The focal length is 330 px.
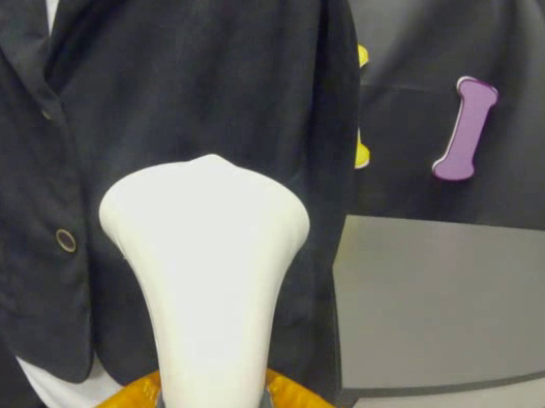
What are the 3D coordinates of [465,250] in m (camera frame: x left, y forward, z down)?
(-0.246, 0.363, 0.057)

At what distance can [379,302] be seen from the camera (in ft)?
0.866

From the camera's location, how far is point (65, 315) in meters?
0.237

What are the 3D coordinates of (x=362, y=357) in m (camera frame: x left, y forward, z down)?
(-0.066, 0.198, 0.117)

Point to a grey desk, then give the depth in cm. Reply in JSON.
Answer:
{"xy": [478, 307], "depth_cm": 25.0}

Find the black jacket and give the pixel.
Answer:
(157, 121)

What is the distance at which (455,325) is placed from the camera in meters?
0.227

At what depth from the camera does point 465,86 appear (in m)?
0.600

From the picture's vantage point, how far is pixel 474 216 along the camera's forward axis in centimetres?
74.4

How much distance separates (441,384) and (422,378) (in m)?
0.015

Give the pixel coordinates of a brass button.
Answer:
(65, 241)

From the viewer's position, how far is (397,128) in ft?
2.115

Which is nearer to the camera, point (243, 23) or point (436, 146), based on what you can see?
point (243, 23)

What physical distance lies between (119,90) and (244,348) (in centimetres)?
20.9

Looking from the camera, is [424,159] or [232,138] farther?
[424,159]

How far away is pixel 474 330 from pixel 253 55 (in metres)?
0.295

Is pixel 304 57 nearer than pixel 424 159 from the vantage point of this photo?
Yes

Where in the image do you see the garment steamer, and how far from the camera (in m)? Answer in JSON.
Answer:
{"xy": [206, 276], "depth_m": 0.117}

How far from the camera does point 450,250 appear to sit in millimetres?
361

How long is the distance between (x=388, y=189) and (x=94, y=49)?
638mm

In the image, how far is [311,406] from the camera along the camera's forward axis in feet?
0.315
